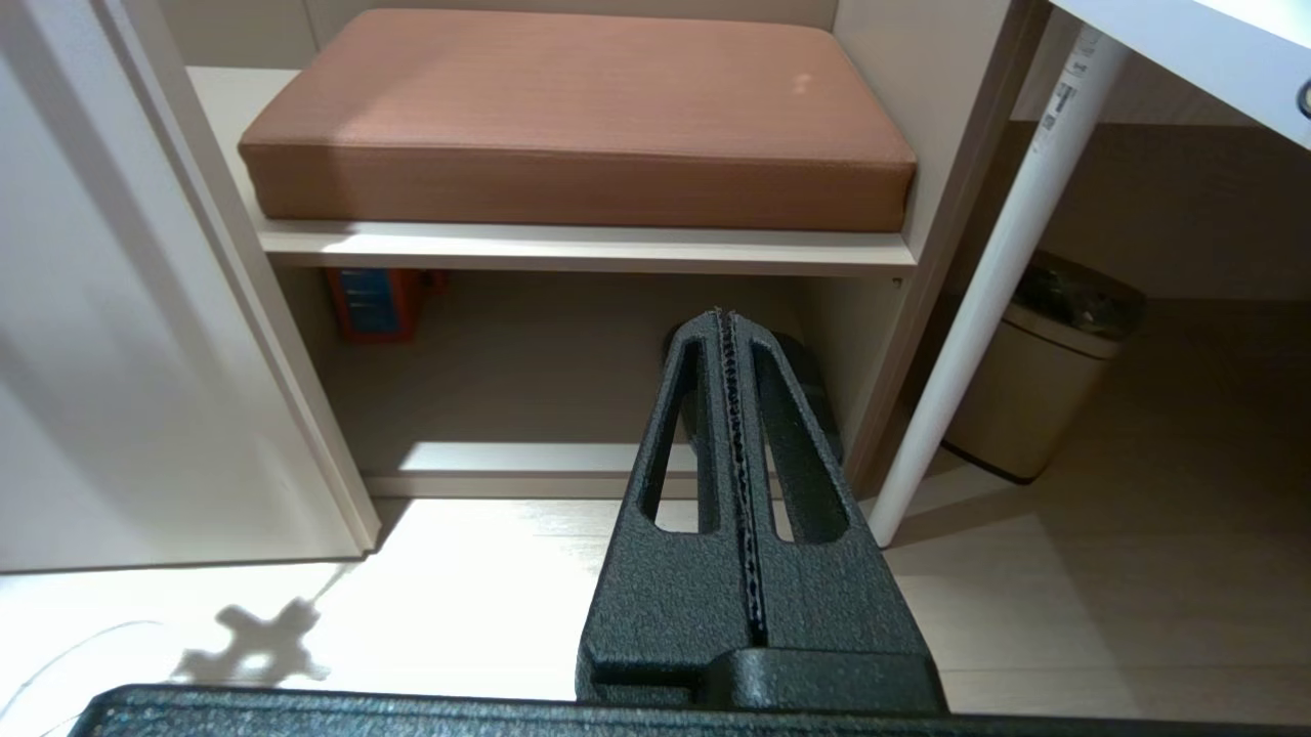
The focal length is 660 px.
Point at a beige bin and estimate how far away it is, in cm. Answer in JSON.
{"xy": [1049, 356], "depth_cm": 86.0}
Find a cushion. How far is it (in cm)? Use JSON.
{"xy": [466, 116], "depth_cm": 67.8}
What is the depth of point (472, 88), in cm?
72.7
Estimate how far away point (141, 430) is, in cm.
68.4
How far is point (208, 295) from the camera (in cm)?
58.0
